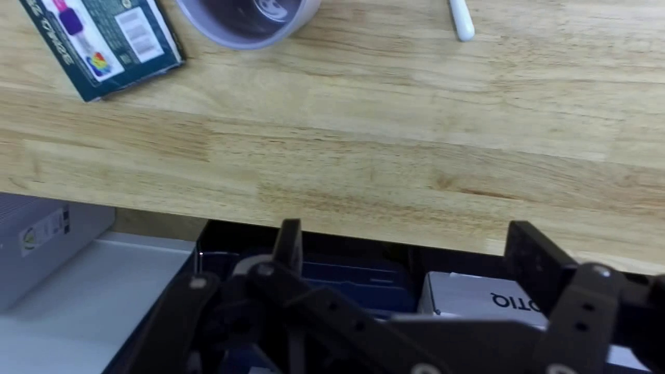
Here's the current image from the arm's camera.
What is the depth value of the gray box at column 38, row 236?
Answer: 96.1 cm, roughly.
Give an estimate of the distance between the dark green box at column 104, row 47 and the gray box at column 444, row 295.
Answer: About 61.5 cm apart.
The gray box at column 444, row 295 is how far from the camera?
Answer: About 68.2 cm from the camera.
